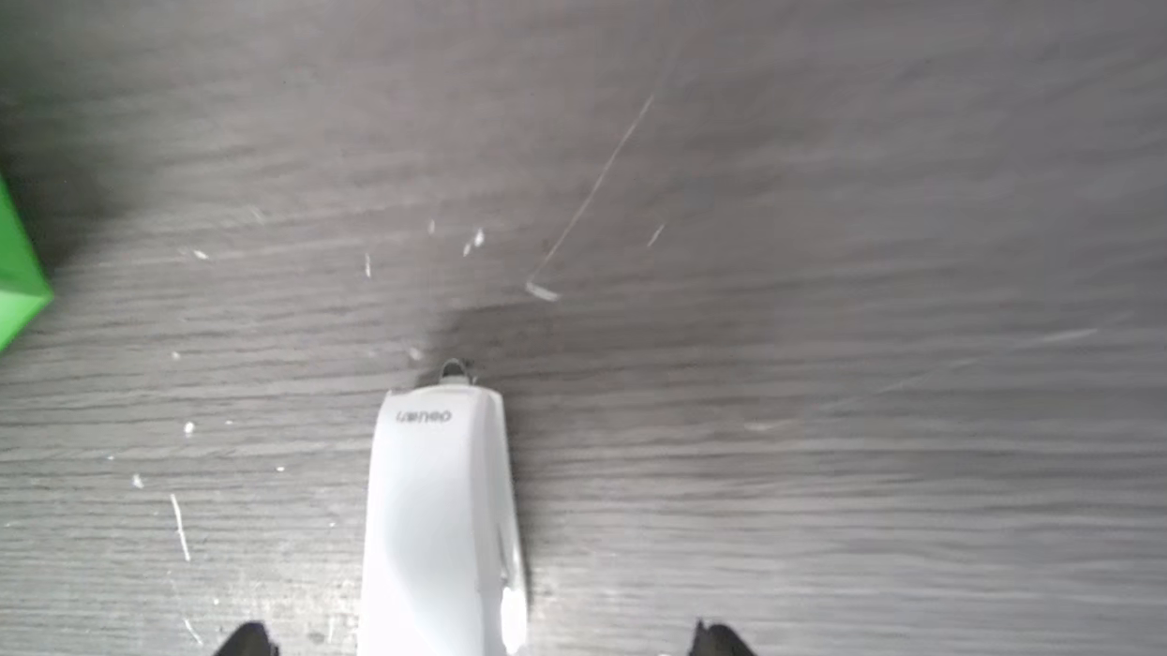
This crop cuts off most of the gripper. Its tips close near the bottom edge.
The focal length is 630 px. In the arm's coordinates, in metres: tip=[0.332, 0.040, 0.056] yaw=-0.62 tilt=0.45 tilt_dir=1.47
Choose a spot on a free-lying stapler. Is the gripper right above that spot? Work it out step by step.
Free-lying stapler: pixel (432, 577)
Going straight down, the gripper lands at: (553, 523)
Error right in the image ≈ -0.016 m
Error up in the image ≈ 0.003 m
Image right, in the arm's axes = (cos(yaw), sin(yaw)) = (cos(-0.62), sin(-0.62)) = (0.814, -0.581)
Image up, in the arm's axes = (-sin(yaw), cos(yaw)) = (0.581, 0.814)
Move = error right · image right + error up · image up = -0.016 · (0.814, -0.581) + 0.003 · (0.581, 0.814) = (-0.011, 0.012) m
Target = tip + move = (0.332, 0.040) + (-0.011, 0.012) = (0.321, 0.052) m
Distance to move = √((-0.011)² + 0.012²) = 0.016 m
Lined up (within 0.02 m)? 0.016 < 0.02, so yes
